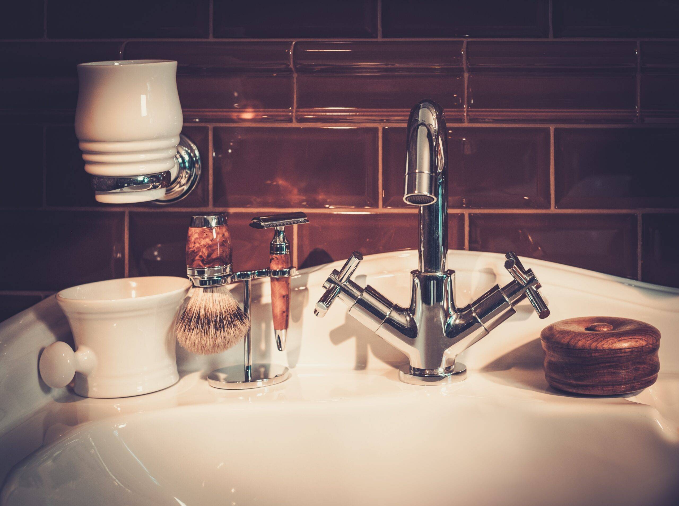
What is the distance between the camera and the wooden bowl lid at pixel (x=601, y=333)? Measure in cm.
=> 66.3 cm.
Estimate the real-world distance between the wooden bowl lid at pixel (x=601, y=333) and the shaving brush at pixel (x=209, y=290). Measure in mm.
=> 309 mm.
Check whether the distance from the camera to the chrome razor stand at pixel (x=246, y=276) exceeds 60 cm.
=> Yes.
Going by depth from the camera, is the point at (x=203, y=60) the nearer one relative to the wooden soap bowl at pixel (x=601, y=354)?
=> No.
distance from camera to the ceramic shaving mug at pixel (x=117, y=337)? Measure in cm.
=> 69.3 cm.
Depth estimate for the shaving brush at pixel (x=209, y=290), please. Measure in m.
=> 0.711 m.
